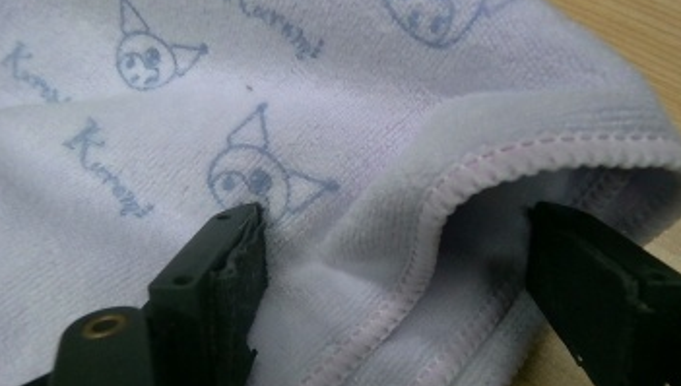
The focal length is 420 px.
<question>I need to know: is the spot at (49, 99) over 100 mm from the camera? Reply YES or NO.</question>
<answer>YES</answer>
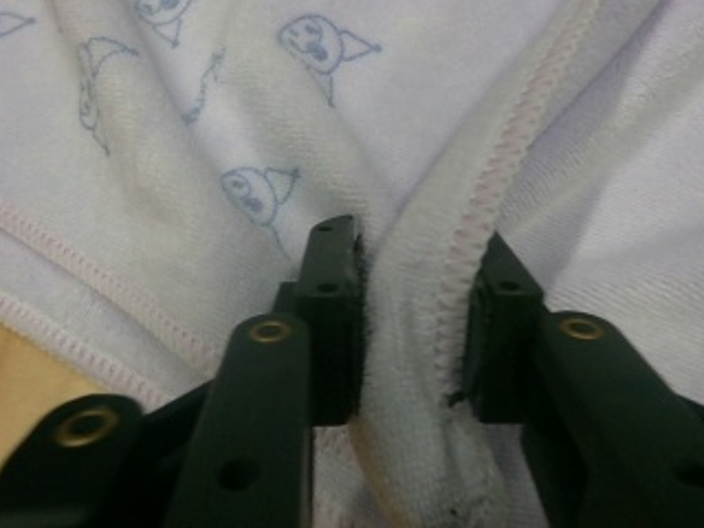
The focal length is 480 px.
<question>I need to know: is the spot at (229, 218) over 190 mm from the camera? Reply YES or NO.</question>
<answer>NO</answer>
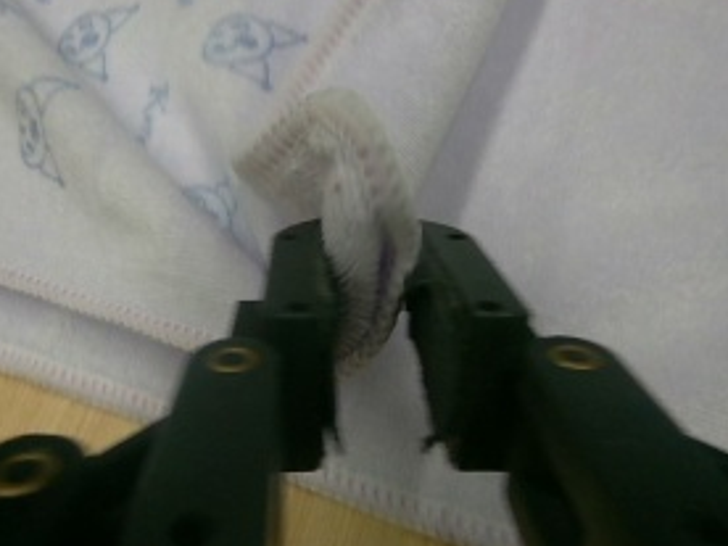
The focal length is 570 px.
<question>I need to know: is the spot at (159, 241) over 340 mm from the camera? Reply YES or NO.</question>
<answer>NO</answer>
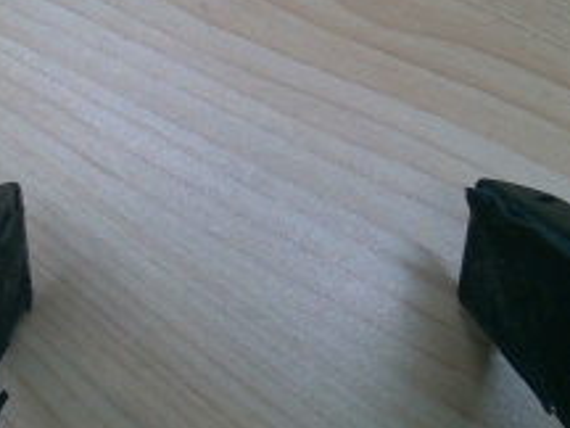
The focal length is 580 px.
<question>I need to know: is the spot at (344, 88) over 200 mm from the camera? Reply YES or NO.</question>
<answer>NO</answer>
